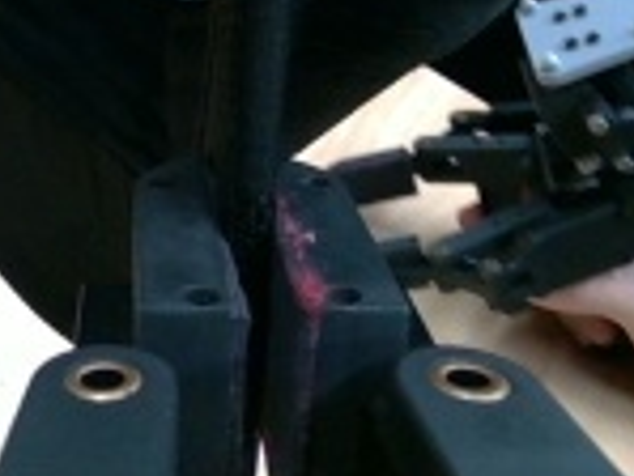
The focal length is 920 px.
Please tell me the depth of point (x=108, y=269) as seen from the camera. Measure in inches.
6.5in
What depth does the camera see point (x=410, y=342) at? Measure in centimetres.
8.3cm
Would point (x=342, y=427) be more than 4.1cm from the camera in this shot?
Yes
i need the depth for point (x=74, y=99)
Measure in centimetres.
13.4cm
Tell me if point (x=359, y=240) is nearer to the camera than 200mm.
Yes
